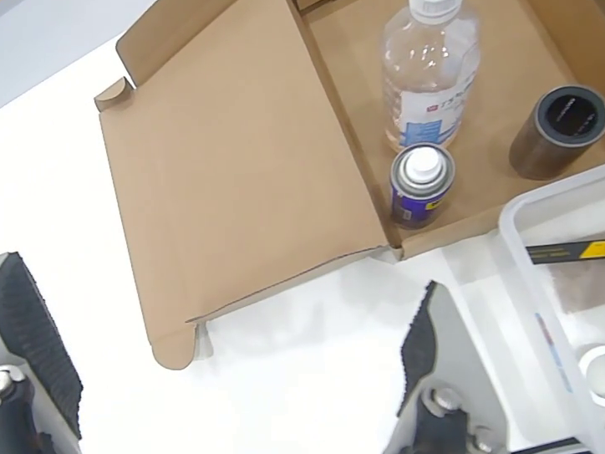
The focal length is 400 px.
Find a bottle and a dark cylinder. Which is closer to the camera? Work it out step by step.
Bottle: at (433, 41), depth ≈ 24.4 cm
Dark cylinder: at (570, 118), depth ≈ 29.7 cm
Compare the depths: 24.4 < 29.7
Closer: bottle
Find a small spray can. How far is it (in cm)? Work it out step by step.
Position in the image: (422, 173)
Edges: (390, 186), (450, 186)
Span in the image = 450 − 390 = 60 px
Real span ≈ 4.1 cm
Distance = focal length × real span / span in the image = 400 × 4.1 / 60 = 27.3 cm
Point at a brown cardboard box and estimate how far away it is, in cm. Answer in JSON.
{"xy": [251, 155], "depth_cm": 39.4}
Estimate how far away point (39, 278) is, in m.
0.517
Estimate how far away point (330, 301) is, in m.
0.392
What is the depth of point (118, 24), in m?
1.620
